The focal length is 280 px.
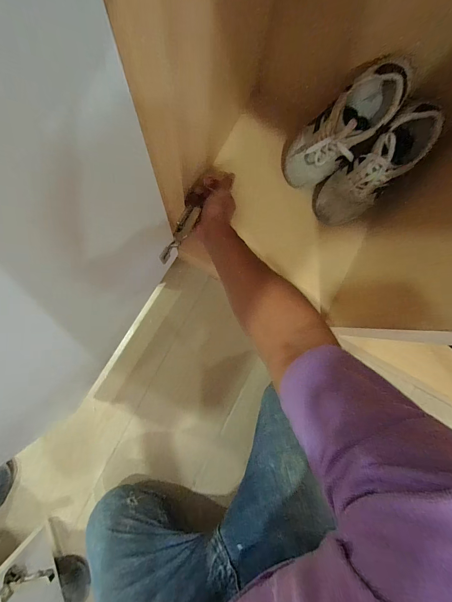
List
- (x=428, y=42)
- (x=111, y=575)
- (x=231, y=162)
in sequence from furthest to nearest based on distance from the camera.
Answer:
(x=231, y=162) > (x=111, y=575) > (x=428, y=42)

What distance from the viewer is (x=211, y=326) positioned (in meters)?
0.69

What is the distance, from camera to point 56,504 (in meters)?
0.63

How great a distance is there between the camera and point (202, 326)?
2.244 feet

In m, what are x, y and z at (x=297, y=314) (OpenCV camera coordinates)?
(0.091, 0.017, 0.361)

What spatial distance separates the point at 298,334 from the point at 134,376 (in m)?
0.46

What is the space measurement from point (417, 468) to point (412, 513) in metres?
0.02

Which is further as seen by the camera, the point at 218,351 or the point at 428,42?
the point at 218,351

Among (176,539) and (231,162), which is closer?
(176,539)

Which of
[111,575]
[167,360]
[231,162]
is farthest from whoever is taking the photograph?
[167,360]

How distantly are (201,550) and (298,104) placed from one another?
86.9 centimetres

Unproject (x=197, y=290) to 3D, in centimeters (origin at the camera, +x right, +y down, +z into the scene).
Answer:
(-6.9, -2.5, 68.5)

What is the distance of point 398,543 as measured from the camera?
144 millimetres

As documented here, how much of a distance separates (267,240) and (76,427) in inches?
23.50

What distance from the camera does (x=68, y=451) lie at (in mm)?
636

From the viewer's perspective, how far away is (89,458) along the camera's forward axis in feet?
2.12

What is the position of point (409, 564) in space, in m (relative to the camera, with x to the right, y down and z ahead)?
(0.088, 0.127, 0.136)

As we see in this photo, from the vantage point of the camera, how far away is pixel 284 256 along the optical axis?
0.62m

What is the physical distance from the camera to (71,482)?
63.8 cm

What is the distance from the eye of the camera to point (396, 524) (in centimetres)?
15.0

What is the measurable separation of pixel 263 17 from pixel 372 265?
515 mm

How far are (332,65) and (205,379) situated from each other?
2.284 feet

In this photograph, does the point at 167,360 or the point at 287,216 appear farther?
the point at 167,360
